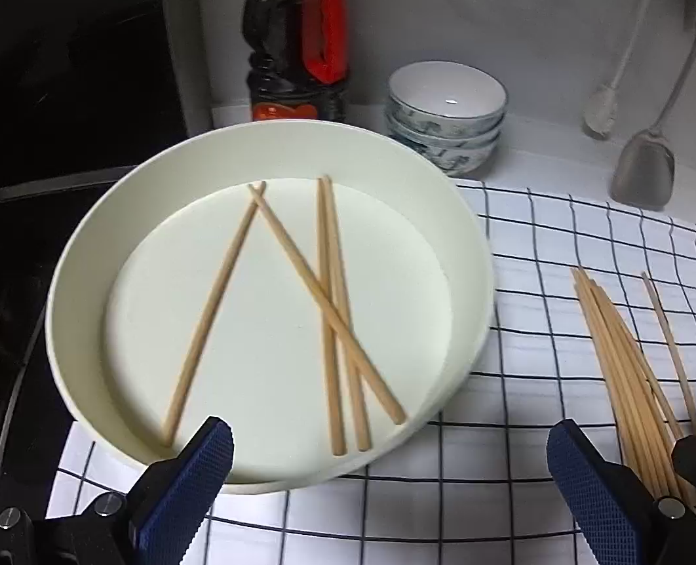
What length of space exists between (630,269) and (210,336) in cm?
38.2

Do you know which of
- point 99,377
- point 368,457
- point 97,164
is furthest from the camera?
point 97,164

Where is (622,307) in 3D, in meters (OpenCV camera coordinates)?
(0.247, 0.019, 0.302)

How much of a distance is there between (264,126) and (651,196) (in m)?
0.421

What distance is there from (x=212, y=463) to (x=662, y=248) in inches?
18.00

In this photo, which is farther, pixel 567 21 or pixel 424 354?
pixel 567 21

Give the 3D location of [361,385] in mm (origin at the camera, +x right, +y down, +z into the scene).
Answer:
(7, 61, 234)

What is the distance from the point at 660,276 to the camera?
1.068 feet

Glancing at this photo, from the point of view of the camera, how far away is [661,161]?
0.341m

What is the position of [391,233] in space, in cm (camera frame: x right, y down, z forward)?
(3.4, -3.9, 31.3)

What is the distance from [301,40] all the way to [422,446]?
1.059 feet

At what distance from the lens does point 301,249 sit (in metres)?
0.301

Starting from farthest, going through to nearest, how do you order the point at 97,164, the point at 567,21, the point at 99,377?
the point at 97,164 > the point at 567,21 > the point at 99,377

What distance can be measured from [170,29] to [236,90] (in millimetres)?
136

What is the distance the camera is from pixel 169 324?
0.259 meters

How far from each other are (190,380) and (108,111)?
1.025ft

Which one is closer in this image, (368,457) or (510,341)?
(368,457)

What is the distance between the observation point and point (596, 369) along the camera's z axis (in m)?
0.265

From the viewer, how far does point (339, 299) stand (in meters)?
0.268

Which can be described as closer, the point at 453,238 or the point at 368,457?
the point at 368,457

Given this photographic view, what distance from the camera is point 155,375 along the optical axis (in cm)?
23.6

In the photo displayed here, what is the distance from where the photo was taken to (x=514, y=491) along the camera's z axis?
212 mm

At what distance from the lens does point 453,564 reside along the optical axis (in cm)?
18.5
